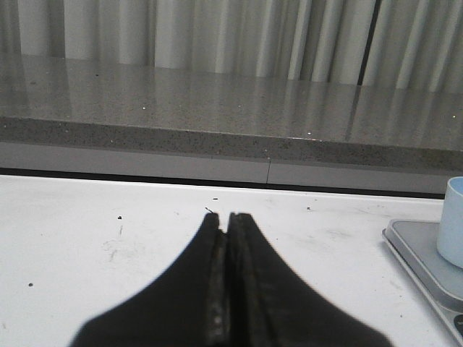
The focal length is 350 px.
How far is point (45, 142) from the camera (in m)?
0.56
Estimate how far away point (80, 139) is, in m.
0.56
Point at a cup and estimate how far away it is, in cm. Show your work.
Location: (451, 228)
Edge pixels: (449, 179), (449, 262)
Size in pixels = 262 - 179 = 83 px
Real size ≈ 8.9 cm
Depth = focal length * real size / size in pixels = 350 * 8.9 / 83 = 37.5 cm
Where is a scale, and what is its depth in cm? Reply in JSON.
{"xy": [410, 238], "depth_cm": 43.2}
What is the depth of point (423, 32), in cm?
117.0
